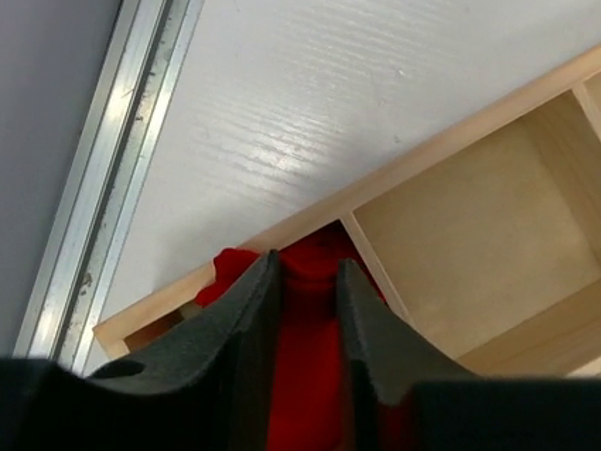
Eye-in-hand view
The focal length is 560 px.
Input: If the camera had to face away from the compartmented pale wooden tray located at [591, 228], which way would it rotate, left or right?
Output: left
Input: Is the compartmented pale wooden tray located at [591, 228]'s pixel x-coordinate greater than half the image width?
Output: yes
